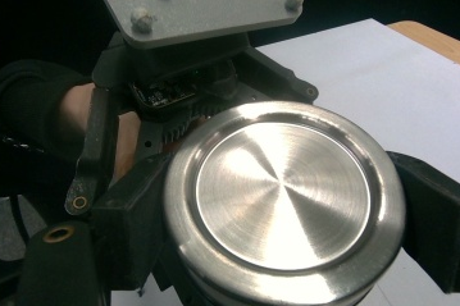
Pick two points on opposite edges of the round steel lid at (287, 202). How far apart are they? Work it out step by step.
Actual size ≈ 6.3 cm
Edge pixels: (164, 202), (404, 202)
Apparent size = 404 − 164 = 240 px
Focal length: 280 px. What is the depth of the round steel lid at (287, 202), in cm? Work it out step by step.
Depth = focal length × actual size / apparent size = 280 × 6.3 / 240 = 7.3 cm
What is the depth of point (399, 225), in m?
0.069
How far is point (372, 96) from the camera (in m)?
0.375
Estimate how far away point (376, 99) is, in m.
0.370
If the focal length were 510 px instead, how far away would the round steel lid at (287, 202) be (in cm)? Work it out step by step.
Depth = focal length × actual size / apparent size = 510 × 6.3 / 240 = 13.4 cm
